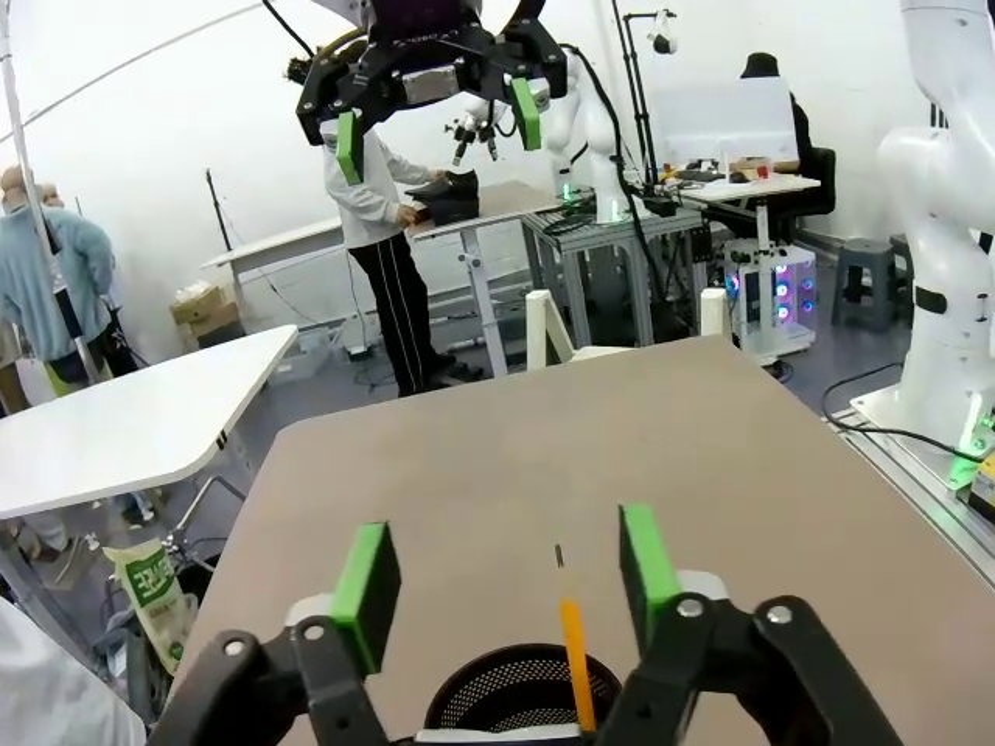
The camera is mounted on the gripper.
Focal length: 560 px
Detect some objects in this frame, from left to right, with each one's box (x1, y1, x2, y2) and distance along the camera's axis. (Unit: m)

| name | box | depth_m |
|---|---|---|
| white table | [0, 326, 297, 657] | 0.830 |
| green and white bag | [104, 539, 196, 675] | 1.377 |
| cardboard box | [169, 286, 225, 325] | 3.295 |
| cardboard box | [188, 302, 241, 337] | 3.396 |
| white table | [201, 218, 344, 314] | 3.433 |
| white table | [407, 182, 561, 378] | 2.378 |
| black mesh pen holder | [424, 643, 622, 734] | 0.235 |
| white chair | [527, 291, 631, 371] | 1.240 |
| white monitor | [650, 78, 799, 169] | 2.045 |
| white table | [679, 174, 821, 256] | 1.992 |
| black office chair | [777, 148, 836, 244] | 2.446 |
| gray stool | [832, 239, 896, 333] | 2.478 |
| gray stool | [891, 235, 914, 325] | 2.490 |

